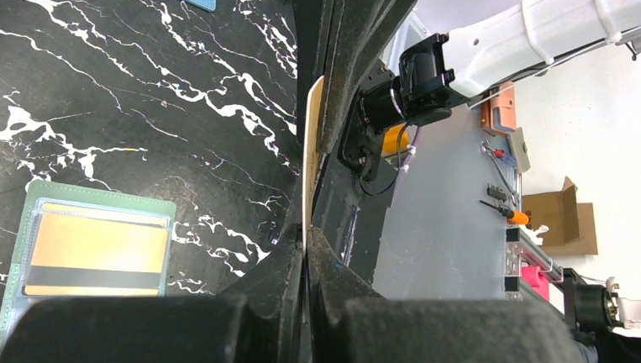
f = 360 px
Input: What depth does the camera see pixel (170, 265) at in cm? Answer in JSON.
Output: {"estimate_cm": 30.5}
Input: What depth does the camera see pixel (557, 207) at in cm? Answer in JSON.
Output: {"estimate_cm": 206.1}
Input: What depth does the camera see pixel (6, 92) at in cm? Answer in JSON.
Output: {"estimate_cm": 25.1}
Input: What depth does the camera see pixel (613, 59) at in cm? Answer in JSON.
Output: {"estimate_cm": 239.8}
